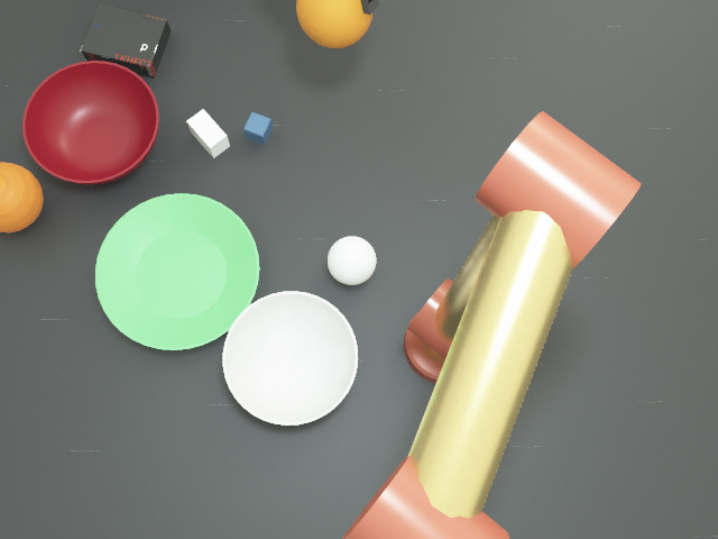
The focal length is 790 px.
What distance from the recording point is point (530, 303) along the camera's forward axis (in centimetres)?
45.4

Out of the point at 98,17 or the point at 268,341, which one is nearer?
the point at 268,341

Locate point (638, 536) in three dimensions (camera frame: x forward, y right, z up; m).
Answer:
(0.871, 0.310, -0.295)

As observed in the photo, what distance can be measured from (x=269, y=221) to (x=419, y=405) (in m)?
0.281

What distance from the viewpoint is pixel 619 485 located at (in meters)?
0.885

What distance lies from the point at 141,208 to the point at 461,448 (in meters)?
0.603

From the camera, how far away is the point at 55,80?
94.5 centimetres

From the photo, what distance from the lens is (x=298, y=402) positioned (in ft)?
2.921

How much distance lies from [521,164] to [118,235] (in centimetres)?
60.0

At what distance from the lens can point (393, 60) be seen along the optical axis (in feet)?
3.346

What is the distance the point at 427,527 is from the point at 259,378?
0.488 m

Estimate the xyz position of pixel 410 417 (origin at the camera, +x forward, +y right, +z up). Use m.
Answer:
(0.899, 0.058, -0.168)

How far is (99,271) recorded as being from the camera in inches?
35.84

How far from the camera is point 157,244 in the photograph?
37.06 inches

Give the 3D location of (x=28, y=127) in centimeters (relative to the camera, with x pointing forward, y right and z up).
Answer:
(92.8, -38.4, 16.5)

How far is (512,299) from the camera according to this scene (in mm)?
454

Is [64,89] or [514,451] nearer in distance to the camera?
[514,451]

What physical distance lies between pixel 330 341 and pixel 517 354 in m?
0.474

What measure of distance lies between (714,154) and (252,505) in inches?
27.86

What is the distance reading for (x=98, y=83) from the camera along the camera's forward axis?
0.970m
